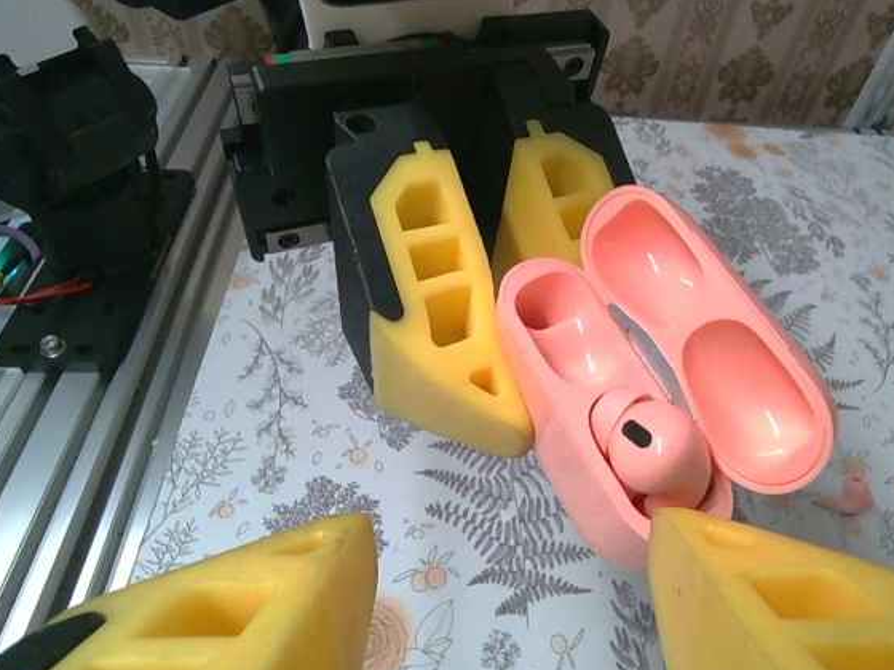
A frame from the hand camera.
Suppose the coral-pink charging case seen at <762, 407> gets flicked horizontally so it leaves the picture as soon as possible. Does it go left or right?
Right.
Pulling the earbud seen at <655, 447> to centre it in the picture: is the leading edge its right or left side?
Left.
